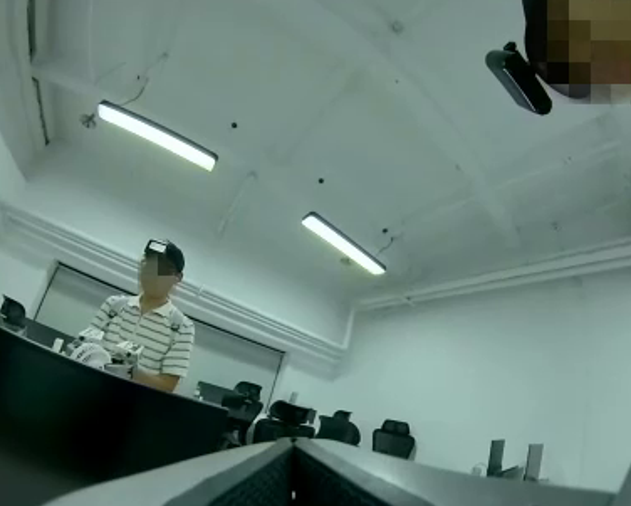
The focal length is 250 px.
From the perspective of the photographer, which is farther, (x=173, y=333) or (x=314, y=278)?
(x=314, y=278)

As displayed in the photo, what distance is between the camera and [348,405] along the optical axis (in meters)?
3.40

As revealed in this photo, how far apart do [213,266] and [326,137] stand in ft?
6.81

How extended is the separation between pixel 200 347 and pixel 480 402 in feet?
11.68

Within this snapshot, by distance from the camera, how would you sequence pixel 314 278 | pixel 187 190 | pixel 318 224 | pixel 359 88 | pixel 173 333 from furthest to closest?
pixel 314 278 > pixel 187 190 > pixel 318 224 > pixel 359 88 > pixel 173 333

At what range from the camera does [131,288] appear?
2.72m

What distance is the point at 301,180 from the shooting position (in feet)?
9.64

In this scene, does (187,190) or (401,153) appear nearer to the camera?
(401,153)

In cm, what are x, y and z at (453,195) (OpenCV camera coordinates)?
(145.6, -64.2, 261.0)

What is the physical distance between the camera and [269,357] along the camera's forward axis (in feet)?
11.95

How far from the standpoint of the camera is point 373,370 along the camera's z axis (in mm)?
3449

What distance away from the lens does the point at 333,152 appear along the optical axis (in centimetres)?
256.5

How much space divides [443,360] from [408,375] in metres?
0.52

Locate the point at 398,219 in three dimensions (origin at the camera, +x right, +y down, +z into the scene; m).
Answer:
(0.998, -0.421, 3.087)

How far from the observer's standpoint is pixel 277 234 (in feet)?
12.01

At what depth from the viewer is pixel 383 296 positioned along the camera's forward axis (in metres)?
3.73

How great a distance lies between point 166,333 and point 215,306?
2186 mm

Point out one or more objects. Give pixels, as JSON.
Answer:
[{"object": "striped shirt", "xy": [143, 342]}]
